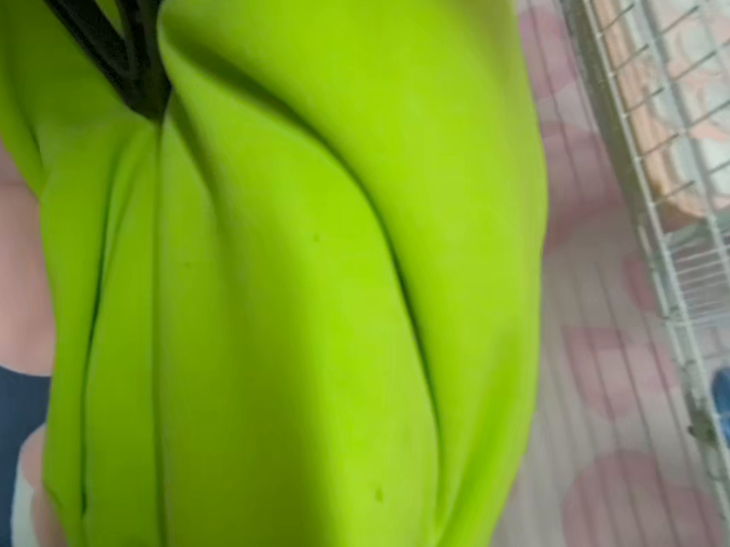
Find the depth of the point at column 674, row 165. I need it in cm.

~17 cm

Which sits in front relative to the camera, the point at column 0, row 99 or the point at column 713, row 182?

the point at column 0, row 99

Judging from the image, how far is the point at column 646, row 130 from the point at column 113, row 185? I need it in cm.

~14 cm

Out of the point at column 113, row 185 and the point at column 317, row 200, which is closer in?

the point at column 317, row 200

How big is the depth gap between the point at column 646, row 130 and the point at column 370, row 16? I need it in cm.

~9 cm

